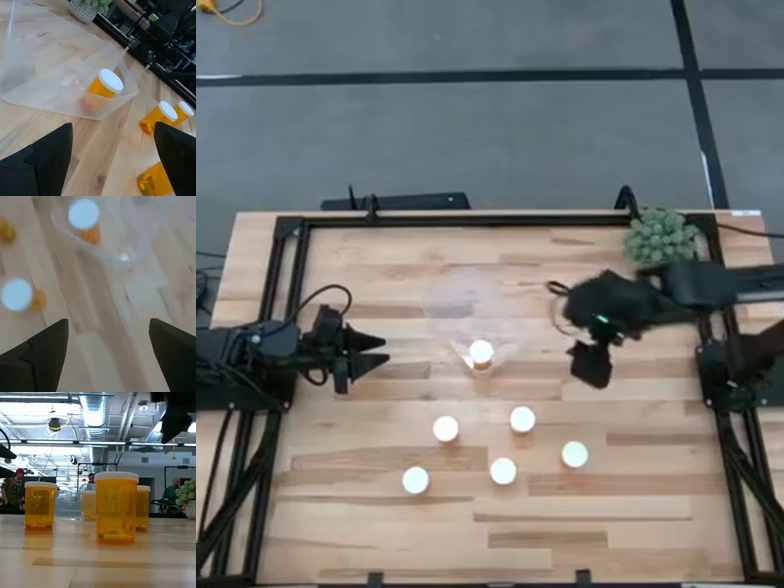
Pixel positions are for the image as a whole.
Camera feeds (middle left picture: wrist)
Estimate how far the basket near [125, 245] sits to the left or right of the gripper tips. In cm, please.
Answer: 4.6 cm right
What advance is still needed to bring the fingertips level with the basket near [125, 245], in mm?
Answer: 228 mm
